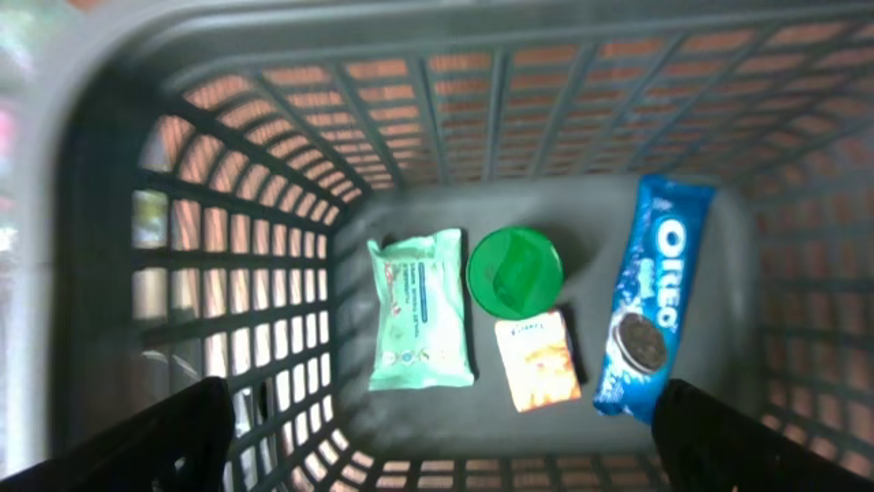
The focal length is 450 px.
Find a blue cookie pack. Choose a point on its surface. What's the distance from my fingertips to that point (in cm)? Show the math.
Where the fingertips would meet: pixel (435, 403), depth: about 9.5 cm
Blue cookie pack: pixel (654, 293), depth: about 36.1 cm
Ahead = object depth - fingertip depth = 36.1 - 9.5 = 26.6 cm
Right of the fingertips: about 17.6 cm
Down from the fingertips: about 0.4 cm
Distance = sqrt(ahead^2 + right^2 + down^2) = sqrt(26.6^2 + 17.6^2 + 0.4^2) = 31.9 cm
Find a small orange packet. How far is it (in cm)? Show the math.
Pixel: (536, 358)
Edge pixels: (504, 368), (569, 353)
Span in the image = sqrt((569 - 504)^2 + (368 - 353)^2) = 67 px
True span: about 5.3 cm
Distance = focal length * true span / span in the image = 450 * 5.3 / 67 = 35.6 cm
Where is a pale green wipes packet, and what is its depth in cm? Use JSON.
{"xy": [419, 310], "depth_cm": 36.8}
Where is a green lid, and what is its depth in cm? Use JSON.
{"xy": [515, 271], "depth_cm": 30.8}
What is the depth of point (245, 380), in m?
0.257
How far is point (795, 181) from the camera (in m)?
0.315
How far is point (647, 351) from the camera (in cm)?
35.7
